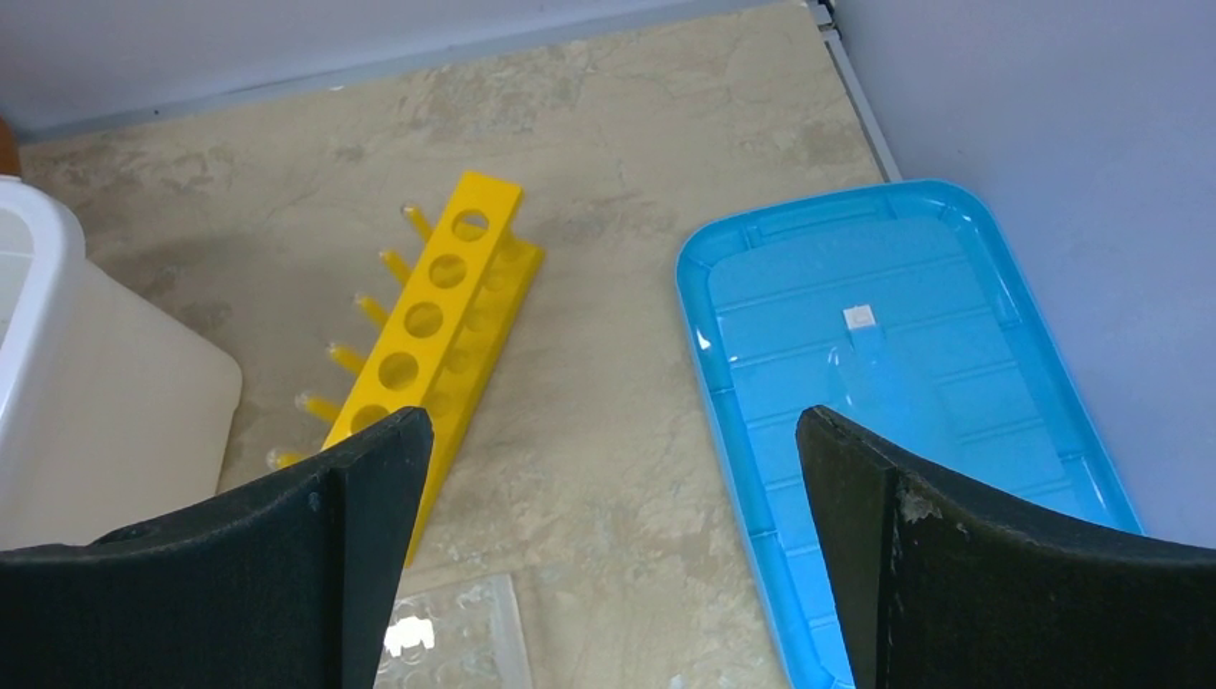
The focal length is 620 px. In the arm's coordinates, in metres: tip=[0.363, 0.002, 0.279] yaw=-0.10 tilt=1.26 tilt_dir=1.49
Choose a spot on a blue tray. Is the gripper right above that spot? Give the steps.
Blue tray: at (919, 373)
Where the gripper would land: (635, 523)
Gap right in the image ~ 0.194 m
Gap up in the image ~ 0.097 m
Image right, in the arm's axes = (cos(yaw), sin(yaw)) = (cos(-0.10), sin(-0.10)) = (0.995, -0.100)
Image up, in the arm's axes = (-sin(yaw), cos(yaw)) = (0.100, 0.995)
Move = gap right * image right + gap up * image up = 0.194 * (0.995, -0.100) + 0.097 * (0.100, 0.995) = (0.203, 0.077) m
Target = tip + move = (0.363, 0.002) + (0.203, 0.077) = (0.566, 0.079) m
Distance to move = sqrt(0.203**2 + 0.077**2) = 0.217 m
Lined up (within 0.02 m)? 0.217 >= 0.02, so no
